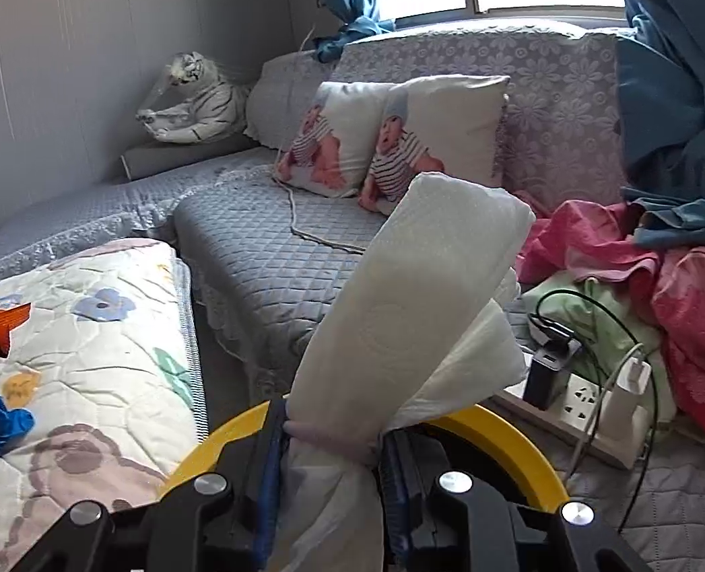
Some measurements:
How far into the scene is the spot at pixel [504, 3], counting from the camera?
From the lens, the spot at pixel [504, 3] is about 123.0 centimetres away.

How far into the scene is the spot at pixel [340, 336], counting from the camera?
From the lens, the spot at pixel [340, 336] is about 10.2 centimetres away.

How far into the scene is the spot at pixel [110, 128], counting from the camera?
From the lens, the spot at pixel [110, 128] is about 189.7 centimetres away.

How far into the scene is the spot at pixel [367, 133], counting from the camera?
From the lens, the spot at pixel [367, 133] is about 111.8 centimetres away.

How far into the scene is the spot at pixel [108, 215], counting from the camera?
From the lens, the spot at pixel [108, 215] is about 129.2 centimetres away.

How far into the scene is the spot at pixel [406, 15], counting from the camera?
From the lens, the spot at pixel [406, 15] is about 159.5 centimetres away.

